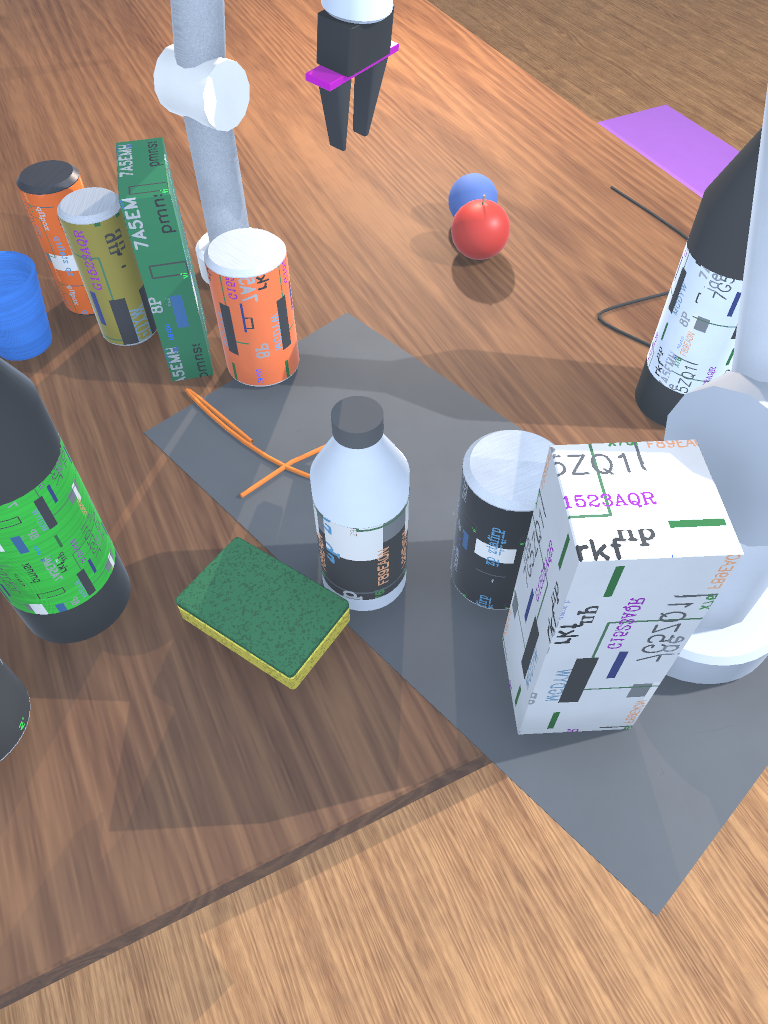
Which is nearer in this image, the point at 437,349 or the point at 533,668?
the point at 533,668

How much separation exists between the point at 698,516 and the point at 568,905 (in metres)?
0.918

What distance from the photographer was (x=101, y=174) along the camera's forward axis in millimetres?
916

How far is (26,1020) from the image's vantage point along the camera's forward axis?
986 mm

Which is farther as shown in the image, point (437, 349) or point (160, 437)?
point (437, 349)

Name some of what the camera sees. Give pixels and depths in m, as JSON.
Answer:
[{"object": "can", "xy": [107, 264], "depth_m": 0.647}, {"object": "sponge", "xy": [264, 611], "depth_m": 0.512}]

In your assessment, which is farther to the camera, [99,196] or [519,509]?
[99,196]

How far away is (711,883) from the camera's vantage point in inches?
42.63

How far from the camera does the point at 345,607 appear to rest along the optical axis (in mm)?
515

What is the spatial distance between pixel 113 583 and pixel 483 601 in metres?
0.256

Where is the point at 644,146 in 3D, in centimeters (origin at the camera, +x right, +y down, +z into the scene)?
(55.6, -78.0, 161.5)

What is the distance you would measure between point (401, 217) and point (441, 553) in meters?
0.463

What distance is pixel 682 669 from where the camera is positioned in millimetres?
492

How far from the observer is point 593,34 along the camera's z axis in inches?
115.59

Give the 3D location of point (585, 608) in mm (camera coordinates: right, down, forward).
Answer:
(96, 46, 361)

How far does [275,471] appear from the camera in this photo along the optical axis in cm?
61.6

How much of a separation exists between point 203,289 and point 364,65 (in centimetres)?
27.6

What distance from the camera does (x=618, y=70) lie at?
2.737 metres
